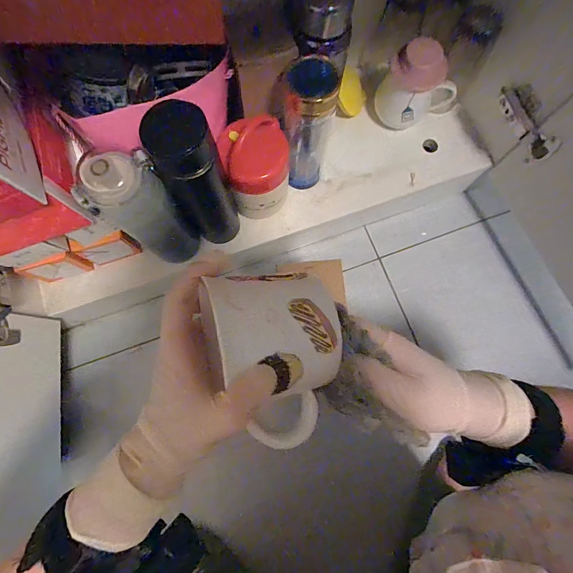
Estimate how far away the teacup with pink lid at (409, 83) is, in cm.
51.1
